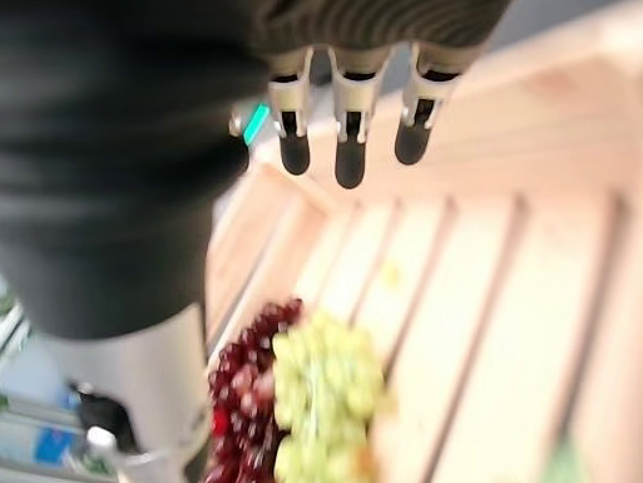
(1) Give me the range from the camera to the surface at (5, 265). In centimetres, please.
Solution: Roughly 6.9 centimetres.
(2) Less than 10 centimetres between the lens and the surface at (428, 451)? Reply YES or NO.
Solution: NO.
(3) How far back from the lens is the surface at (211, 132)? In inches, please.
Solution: Roughly 2.6 inches.
